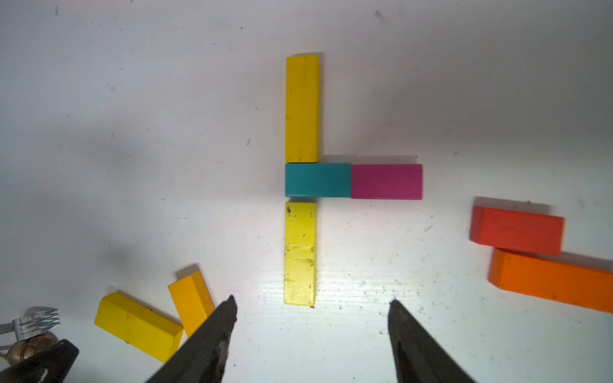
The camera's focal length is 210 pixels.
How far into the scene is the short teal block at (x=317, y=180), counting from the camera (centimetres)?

19.3cm

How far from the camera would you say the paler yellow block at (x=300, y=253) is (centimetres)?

19.7cm

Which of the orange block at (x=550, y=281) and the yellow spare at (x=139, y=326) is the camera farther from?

The yellow spare

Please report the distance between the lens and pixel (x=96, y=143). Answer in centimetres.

23.8cm

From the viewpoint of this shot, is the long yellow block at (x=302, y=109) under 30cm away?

Yes

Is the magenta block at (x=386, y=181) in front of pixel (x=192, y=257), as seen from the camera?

Yes

